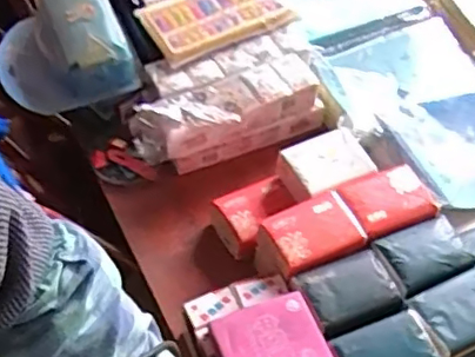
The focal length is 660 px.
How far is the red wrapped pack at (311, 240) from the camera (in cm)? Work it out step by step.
Opposite edges: (255, 263), (356, 220)
Actual size ≈ 15.1 cm
Apparent size = √((356 - 255)² + (263 - 220)²) = 110 px
Depth = focal length · actual size / apparent size = 660 · 15.1 / 110 = 90.6 cm
